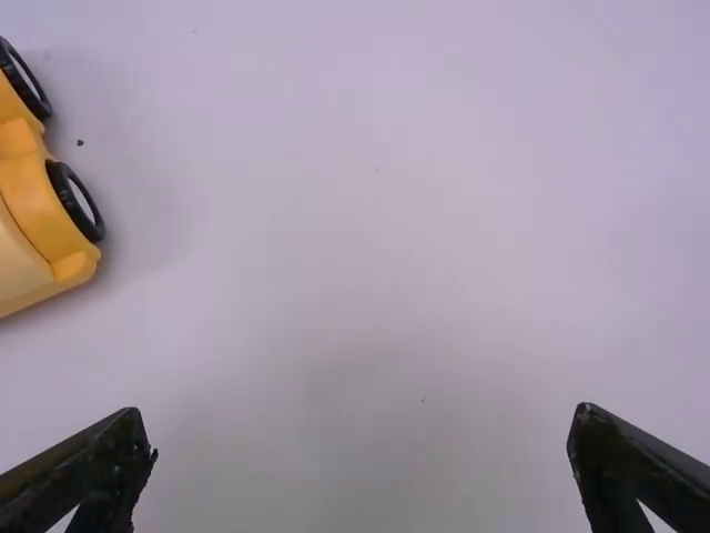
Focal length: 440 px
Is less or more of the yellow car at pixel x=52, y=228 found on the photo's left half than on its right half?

more

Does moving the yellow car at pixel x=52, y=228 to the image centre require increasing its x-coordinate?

yes

